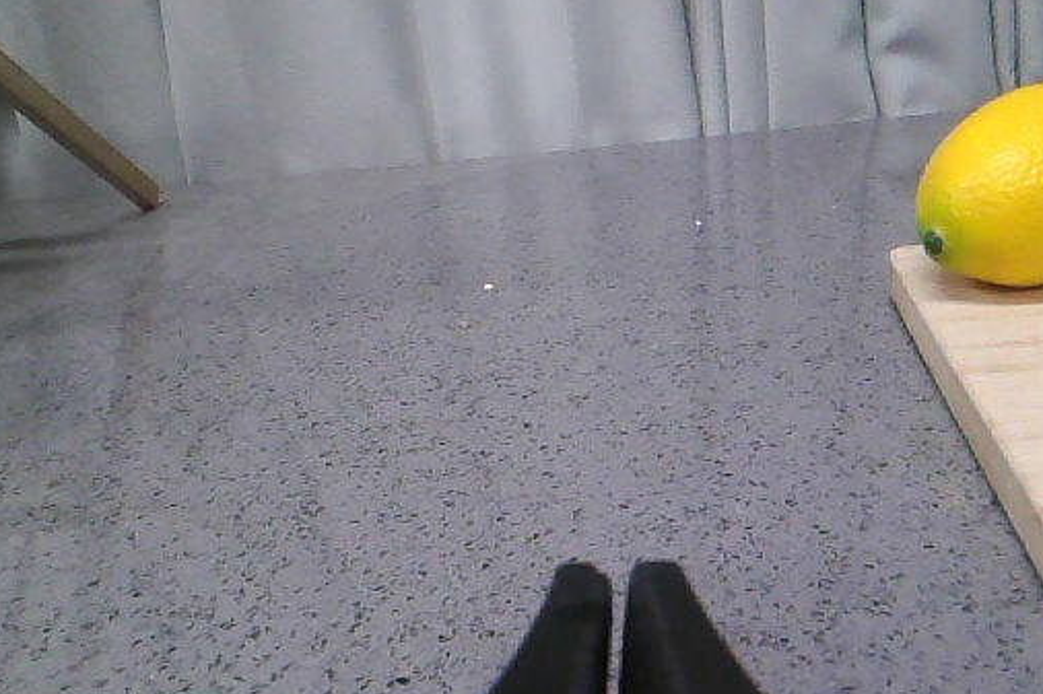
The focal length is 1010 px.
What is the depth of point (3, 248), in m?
0.629
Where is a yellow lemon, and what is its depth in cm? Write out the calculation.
Position in the image: (1037, 186)
Edges: (1035, 85), (1035, 285)
Size in pixels = 285 - 85 = 200 px
Actual size ~ 6.9 cm
Depth = focal length * actual size / size in pixels = 1010 * 6.9 / 200 = 34.8 cm
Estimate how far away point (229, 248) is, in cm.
57.9
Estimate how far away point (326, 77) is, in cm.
70.1
